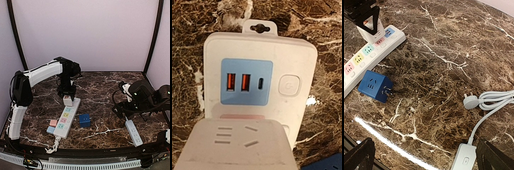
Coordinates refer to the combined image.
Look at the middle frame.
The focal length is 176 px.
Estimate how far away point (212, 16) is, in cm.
12.4
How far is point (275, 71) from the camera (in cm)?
11.4
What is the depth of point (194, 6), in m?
0.120
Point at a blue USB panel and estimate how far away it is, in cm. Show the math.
Position in the image: (246, 82)
Edges: (221, 81), (270, 82)
Size in the image = sqrt((270 - 221)**2 + (82 - 81)**2) = 49 px
Real size ~ 3.3 cm
Distance from the camera = focal length * real size / size in the image = 176 * 3.3 / 49 = 11.9 cm
